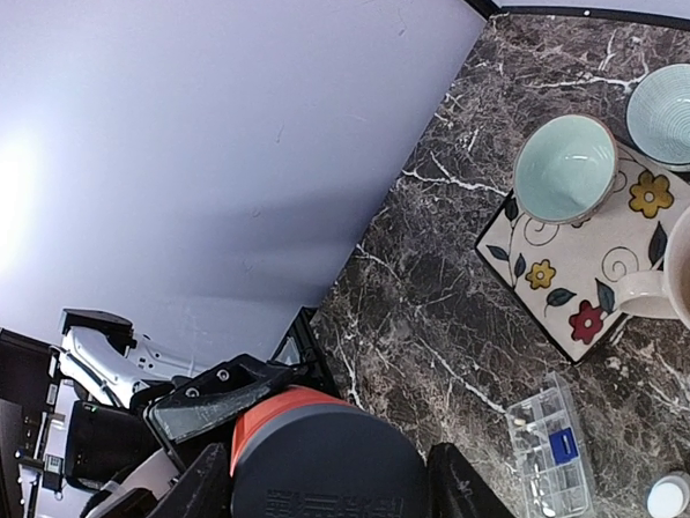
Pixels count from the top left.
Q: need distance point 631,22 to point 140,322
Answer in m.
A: approx. 0.963 metres
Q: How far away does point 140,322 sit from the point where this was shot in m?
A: approx. 0.717 metres
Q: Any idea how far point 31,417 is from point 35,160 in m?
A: approx. 4.445 metres
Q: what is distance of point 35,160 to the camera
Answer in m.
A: approx. 0.514 metres
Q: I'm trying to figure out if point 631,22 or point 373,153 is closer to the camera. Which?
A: point 631,22
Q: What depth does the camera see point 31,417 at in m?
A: approx. 3.202 metres
